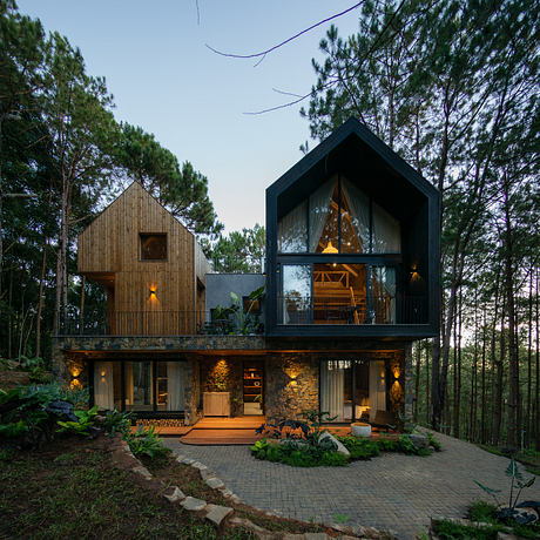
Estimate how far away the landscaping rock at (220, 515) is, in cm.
293.2
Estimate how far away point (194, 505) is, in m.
2.99
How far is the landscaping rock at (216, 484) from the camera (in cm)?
390.5
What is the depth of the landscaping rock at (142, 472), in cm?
341.7
